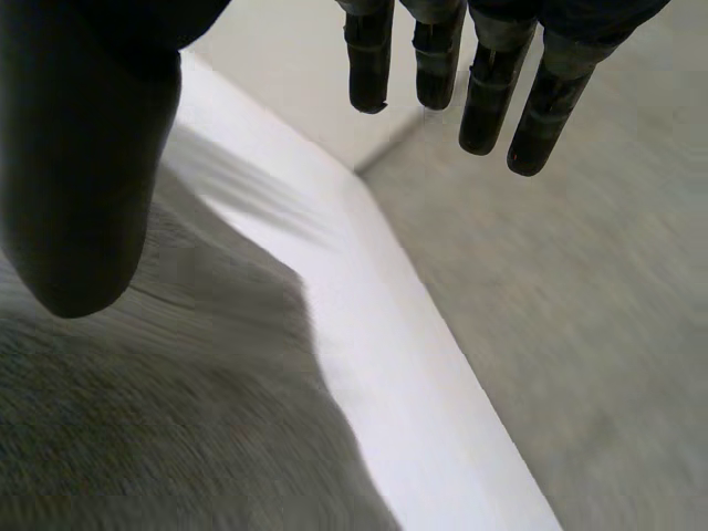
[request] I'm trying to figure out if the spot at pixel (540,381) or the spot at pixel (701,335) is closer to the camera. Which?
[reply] The spot at pixel (701,335)
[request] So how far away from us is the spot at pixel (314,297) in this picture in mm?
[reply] Approx. 410 mm
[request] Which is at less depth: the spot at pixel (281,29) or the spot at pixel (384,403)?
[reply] The spot at pixel (384,403)
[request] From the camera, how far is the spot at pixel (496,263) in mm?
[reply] Approx. 673 mm
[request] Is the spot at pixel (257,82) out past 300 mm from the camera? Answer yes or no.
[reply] Yes
